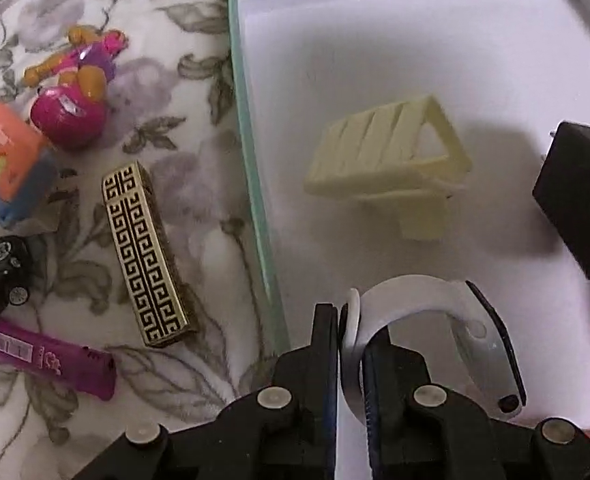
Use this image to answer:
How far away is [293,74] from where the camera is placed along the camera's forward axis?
195mm

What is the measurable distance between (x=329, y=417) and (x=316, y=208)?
0.346ft

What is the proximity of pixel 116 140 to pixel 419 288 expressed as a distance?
0.17 m

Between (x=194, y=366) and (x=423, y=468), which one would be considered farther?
(x=194, y=366)

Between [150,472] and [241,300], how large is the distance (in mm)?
105

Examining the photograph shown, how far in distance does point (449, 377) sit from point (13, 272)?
191 mm

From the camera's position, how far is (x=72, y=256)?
0.18 metres

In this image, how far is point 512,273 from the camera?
0.16m

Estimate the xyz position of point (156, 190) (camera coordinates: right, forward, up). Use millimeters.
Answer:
(-65, 187, 22)

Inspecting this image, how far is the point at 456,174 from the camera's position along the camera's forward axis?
0.438 feet

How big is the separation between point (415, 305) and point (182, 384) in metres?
0.10

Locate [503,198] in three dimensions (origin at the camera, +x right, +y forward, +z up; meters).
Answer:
(0.090, 0.166, 0.017)

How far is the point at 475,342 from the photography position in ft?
0.34

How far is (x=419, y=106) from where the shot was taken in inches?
4.74

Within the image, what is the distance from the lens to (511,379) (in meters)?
0.10

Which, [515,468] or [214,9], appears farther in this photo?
[214,9]

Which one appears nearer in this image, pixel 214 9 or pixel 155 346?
pixel 155 346

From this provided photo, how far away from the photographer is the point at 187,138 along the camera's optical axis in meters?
0.19

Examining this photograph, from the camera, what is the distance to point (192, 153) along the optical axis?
191 mm

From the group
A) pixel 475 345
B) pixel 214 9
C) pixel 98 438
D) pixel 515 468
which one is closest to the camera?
pixel 515 468

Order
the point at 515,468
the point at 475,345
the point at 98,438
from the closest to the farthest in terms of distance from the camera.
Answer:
the point at 515,468 < the point at 475,345 < the point at 98,438

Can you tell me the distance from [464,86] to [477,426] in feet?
0.55

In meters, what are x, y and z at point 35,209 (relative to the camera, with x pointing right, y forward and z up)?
(-0.115, 0.159, 0.011)
